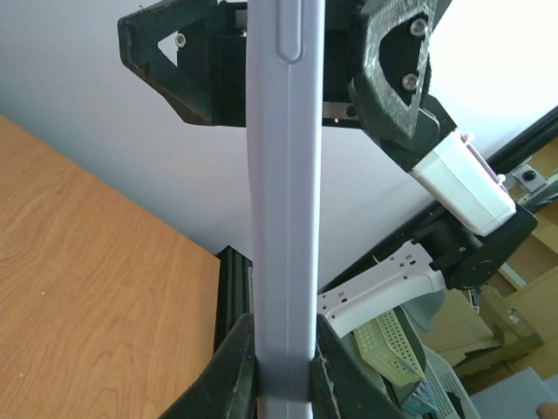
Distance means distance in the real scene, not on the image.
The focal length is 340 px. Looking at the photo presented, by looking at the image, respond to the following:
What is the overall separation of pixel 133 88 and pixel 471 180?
1.797ft

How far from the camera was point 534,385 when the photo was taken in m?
2.527

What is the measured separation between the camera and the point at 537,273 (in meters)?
3.018

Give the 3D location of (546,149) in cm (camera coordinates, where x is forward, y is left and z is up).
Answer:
(74.1, -59.3, 13.3)

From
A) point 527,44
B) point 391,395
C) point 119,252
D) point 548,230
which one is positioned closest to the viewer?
point 119,252

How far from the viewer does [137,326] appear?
0.463m

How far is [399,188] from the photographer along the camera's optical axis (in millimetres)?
756

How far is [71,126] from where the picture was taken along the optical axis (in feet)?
2.024

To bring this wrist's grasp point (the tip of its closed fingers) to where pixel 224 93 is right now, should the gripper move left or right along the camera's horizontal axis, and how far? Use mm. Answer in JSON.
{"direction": "left", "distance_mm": 30}

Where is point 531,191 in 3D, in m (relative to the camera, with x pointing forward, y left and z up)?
(0.714, -0.540, 0.040)

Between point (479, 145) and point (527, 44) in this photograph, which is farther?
point (479, 145)

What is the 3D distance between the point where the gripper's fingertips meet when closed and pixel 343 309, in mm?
386

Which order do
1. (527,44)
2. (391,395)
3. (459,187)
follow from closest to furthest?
(459,187)
(527,44)
(391,395)

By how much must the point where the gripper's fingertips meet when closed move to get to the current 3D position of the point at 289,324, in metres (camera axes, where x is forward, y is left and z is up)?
(-0.028, -0.001, 0.012)

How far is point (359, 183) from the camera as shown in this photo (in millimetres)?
740

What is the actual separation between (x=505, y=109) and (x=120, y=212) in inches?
30.13

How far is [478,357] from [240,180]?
307.2cm

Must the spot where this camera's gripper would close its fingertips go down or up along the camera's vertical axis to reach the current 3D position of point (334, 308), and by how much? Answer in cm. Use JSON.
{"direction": "down", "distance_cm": 9.8}

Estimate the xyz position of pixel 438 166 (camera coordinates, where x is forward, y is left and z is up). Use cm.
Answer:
(31.2, -15.0, 4.1)

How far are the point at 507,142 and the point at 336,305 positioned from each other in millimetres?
552

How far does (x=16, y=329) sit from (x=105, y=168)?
14.97 inches

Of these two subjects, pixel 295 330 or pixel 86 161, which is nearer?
pixel 295 330

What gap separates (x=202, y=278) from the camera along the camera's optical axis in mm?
644

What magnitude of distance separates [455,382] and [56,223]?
1640 millimetres

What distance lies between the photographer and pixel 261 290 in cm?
6.5

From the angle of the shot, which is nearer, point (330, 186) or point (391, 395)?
point (330, 186)

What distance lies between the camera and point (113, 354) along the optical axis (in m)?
0.410
